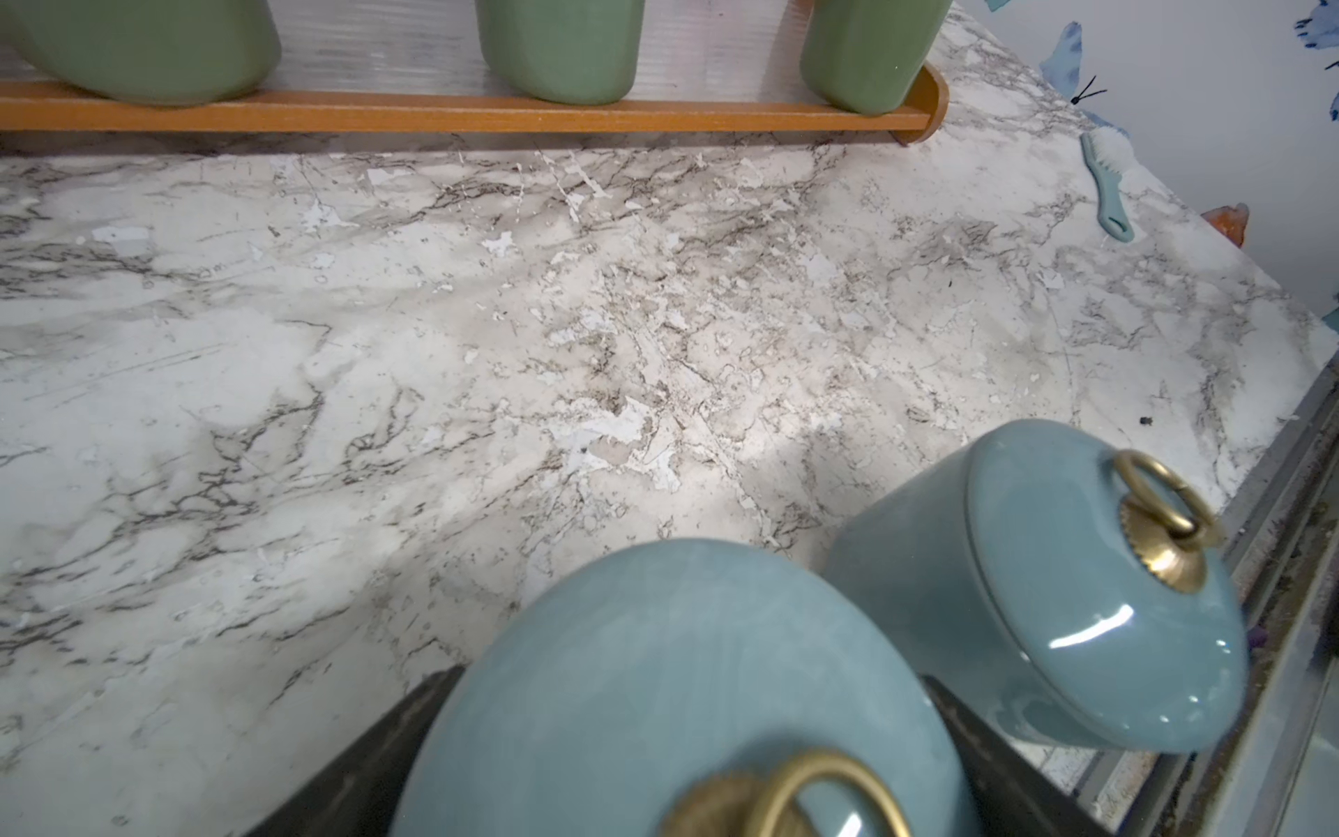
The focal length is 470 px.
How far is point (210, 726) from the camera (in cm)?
11.5
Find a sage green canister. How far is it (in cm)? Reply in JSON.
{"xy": [867, 42], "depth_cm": 26.2}
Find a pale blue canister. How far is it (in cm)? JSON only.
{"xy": [1034, 570], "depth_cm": 10.3}
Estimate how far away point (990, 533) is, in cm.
10.8
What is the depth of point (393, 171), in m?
0.21
